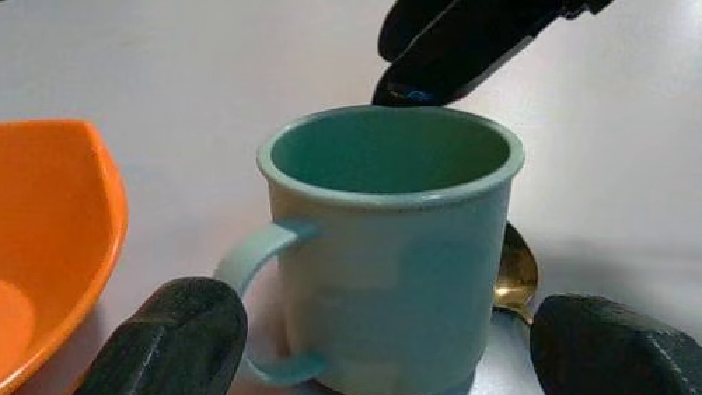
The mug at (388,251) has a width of 7.7 cm.
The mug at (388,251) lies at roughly 16.2 cm from the camera.
